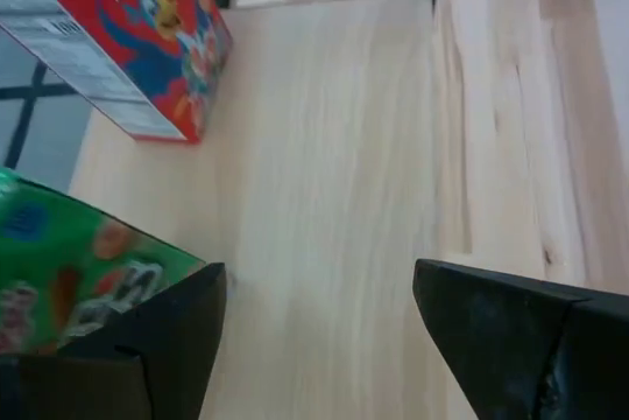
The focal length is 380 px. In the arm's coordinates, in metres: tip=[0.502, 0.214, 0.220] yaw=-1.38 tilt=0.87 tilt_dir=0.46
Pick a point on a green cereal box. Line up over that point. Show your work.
Green cereal box: pixel (30, 268)
Where the gripper would land: (350, 322)
Offset right in the picture ~ -0.050 m
Offset up in the picture ~ -0.008 m (measured in the arm's xy plane; from this camera angle, the point appears above the landing spot)
Picture right, in the arm's axes = (cos(yaw), sin(yaw)) = (cos(-1.38), sin(-1.38)) = (0.190, -0.982)
Picture up, in the arm's axes = (-sin(yaw), cos(yaw)) = (0.982, 0.190)
Move = offset right * picture right + offset up * picture up = -0.050 * (0.190, -0.982) + (-0.008) * (0.982, 0.190) = (-0.017, 0.048) m
Target = tip + move = (0.502, 0.214) + (-0.017, 0.048) = (0.485, 0.262) m
Length of the move = sqrt((-0.017)**2 + 0.048**2) = 0.051 m
Lined up to begin with (within 0.02 m)? 0.051 >= 0.02, so no
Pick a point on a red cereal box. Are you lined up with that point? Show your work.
Red cereal box: pixel (136, 51)
Where the gripper would land: (350, 322)
Offset right in the picture ~ -0.068 m
Offset up in the picture ~ 0.098 m
Picture right, in the arm's axes = (cos(yaw), sin(yaw)) = (cos(-1.38), sin(-1.38)) = (0.190, -0.982)
Picture up, in the arm's axes = (-sin(yaw), cos(yaw)) = (0.982, 0.190)
Move = offset right * picture right + offset up * picture up = -0.068 * (0.190, -0.982) + 0.098 * (0.982, 0.190) = (0.083, 0.085) m
Target = tip + move = (0.502, 0.214) + (0.083, 0.085) = (0.585, 0.299) m
Length of the move = sqrt(0.083**2 + 0.085**2) = 0.119 m
Lined up (within 0.02 m)? 0.119 >= 0.02, so no
